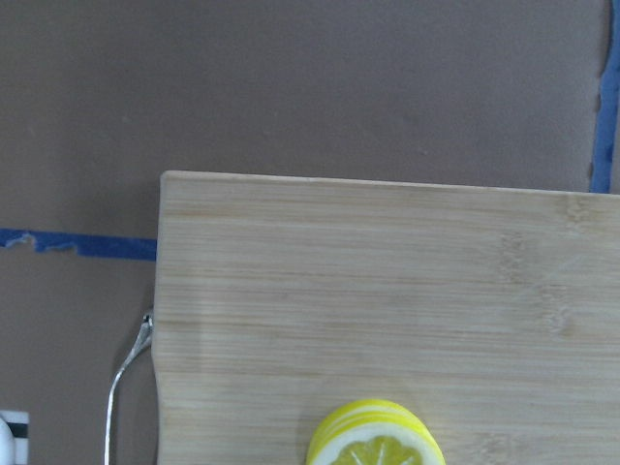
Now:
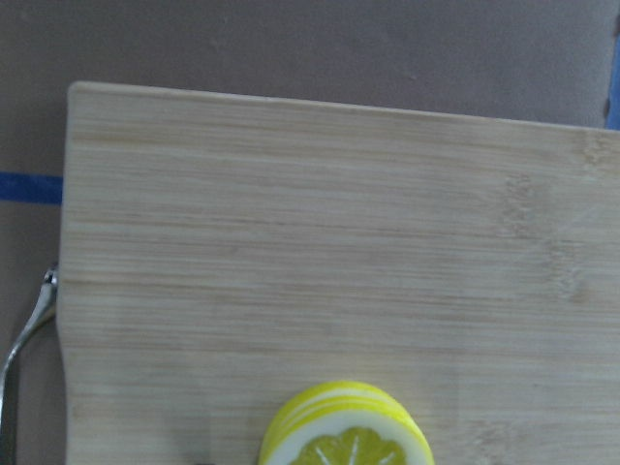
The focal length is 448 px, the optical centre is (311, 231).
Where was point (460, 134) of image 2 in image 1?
[463, 201]
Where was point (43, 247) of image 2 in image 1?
[138, 293]
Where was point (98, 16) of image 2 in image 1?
[180, 119]
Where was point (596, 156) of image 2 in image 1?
[577, 215]
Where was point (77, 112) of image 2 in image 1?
[167, 194]
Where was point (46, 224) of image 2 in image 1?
[141, 275]
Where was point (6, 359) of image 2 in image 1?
[110, 380]
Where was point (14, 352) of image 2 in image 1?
[118, 375]
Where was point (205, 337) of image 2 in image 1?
[263, 364]
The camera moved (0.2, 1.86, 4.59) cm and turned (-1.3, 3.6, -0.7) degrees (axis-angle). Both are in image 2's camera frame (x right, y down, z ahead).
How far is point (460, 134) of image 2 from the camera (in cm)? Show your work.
Same point in image 1: (463, 201)
Lens distortion: small
Without the rotation = (463, 201) rotated by (1.3, -3.6, 0.7) degrees = (433, 193)
Disparity in y = 193 - 134 = 59 px
Pixels from centre = 193 - 231 = -38 px
Depth = (focal length * move down - pixels from centre * move ahead) / disparity = (448 * 1.86 - (-38) * 4.59) / 59 = (833.28 - (-174.42)) / 59 = 1007.7 / 59 = 17.1 cm
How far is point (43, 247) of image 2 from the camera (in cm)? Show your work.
Same point in image 1: (138, 293)
Lens distortion: small
Without the rotation = (138, 293) rotated by (1.3, -3.6, 0.7) degrees = (105, 282)
Disparity in x = 105 - 43 = 62 px
Pixels from centre = 105 - 311 = -206 px
Depth = (focal length * move right - pixels from centre * move ahead) / disparity = (448 * 0.2 - (-206) * 4.59) / 62 = (89.6 - (-945.54)) / 62 = 1035.14 / 62 = 16.7 cm
